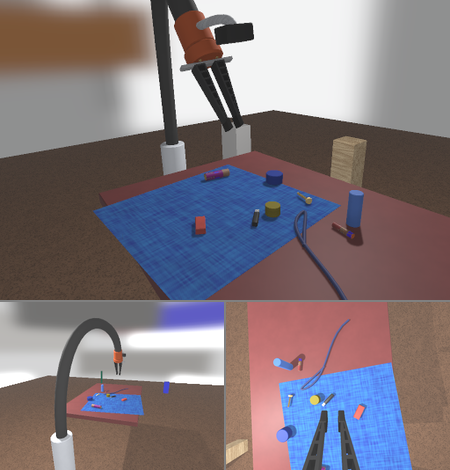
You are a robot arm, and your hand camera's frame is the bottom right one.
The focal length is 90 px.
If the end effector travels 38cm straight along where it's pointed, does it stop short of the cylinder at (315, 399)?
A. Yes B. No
B
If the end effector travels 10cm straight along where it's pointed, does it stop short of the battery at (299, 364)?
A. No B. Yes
B
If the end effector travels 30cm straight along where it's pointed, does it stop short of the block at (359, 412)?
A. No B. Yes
A
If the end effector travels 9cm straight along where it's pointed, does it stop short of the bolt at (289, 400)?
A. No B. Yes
B
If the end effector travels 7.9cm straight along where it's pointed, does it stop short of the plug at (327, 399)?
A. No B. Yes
B
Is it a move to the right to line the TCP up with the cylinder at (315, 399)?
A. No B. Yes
A
